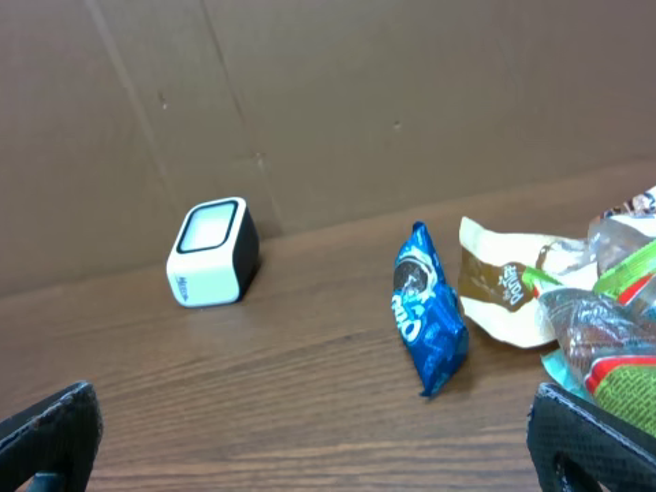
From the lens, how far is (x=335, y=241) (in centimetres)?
59.8

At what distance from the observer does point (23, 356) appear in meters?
0.546

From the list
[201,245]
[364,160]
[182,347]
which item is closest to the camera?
[182,347]

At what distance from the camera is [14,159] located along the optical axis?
65.4 cm

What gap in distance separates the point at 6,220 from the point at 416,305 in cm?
69.0

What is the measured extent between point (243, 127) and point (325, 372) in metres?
0.366

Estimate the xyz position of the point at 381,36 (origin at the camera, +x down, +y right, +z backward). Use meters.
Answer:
(-0.253, 0.065, -0.534)

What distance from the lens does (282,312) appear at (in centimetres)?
48.0

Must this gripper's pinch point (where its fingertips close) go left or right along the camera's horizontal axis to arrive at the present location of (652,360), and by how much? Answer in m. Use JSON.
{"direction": "right", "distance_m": 0.170}

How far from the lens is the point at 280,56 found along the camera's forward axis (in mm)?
555

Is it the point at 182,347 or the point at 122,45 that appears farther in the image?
the point at 122,45

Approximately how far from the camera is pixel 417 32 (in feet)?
1.735

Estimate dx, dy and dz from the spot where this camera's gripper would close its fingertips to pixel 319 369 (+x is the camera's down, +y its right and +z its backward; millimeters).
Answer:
(72, -4, -288)

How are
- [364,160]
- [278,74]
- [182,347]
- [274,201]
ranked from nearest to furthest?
[182,347], [278,74], [364,160], [274,201]

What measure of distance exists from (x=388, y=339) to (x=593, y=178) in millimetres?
362

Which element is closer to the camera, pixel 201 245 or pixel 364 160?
pixel 201 245

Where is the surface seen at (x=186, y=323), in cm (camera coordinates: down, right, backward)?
(9.0, -16.6, -51.3)

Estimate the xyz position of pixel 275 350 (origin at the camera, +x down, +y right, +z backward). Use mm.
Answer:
(100, -51, -421)

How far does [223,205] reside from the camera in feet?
1.870

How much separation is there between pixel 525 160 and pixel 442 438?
0.418 m

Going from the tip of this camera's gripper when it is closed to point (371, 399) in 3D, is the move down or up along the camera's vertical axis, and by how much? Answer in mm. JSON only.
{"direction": "down", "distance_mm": 82}

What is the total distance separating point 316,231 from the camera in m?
0.642

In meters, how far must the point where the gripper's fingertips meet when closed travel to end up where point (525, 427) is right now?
0.244

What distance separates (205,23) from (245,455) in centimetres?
49.5

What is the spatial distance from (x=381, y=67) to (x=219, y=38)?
208 millimetres

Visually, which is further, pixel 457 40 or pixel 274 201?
pixel 274 201

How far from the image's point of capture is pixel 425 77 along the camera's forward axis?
21.69 inches
